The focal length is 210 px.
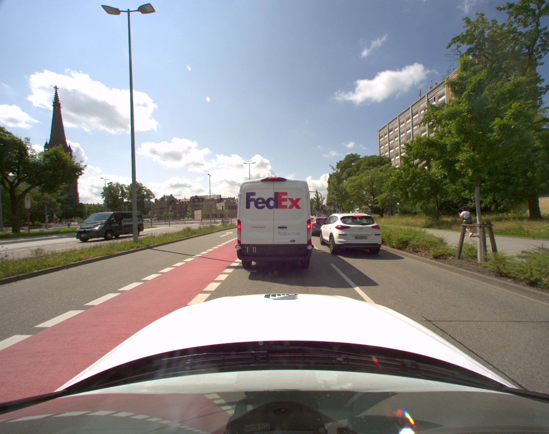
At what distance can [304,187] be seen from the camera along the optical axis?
5431 millimetres

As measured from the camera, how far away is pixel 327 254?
26.8ft

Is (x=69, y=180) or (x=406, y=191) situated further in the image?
(x=69, y=180)

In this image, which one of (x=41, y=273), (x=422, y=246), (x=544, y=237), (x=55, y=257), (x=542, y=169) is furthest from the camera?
(x=542, y=169)

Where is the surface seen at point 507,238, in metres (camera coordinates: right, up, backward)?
(10.72, -1.03, -9.62)

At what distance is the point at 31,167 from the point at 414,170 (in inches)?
1381

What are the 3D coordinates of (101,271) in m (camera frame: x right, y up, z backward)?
(-5.09, -1.58, -5.90)

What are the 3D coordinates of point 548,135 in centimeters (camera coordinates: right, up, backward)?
(693, 204, -527)

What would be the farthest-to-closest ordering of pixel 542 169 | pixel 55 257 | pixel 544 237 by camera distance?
pixel 542 169, pixel 544 237, pixel 55 257

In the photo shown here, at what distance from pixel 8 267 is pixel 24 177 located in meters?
26.8

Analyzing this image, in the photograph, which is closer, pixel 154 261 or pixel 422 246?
pixel 154 261

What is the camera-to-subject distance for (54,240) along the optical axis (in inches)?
685

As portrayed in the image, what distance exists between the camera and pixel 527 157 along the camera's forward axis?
1230 cm

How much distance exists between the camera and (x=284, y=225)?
5245mm

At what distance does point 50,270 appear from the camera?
18.9 feet

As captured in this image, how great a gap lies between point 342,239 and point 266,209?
3.72m

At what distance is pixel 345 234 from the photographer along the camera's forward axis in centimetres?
766

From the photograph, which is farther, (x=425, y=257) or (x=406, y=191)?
(x=406, y=191)

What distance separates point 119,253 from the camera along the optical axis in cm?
824

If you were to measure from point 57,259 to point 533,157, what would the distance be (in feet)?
75.5

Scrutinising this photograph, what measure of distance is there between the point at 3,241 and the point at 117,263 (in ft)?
55.1

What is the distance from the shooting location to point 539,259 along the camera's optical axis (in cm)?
406

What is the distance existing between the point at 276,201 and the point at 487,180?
54.6ft
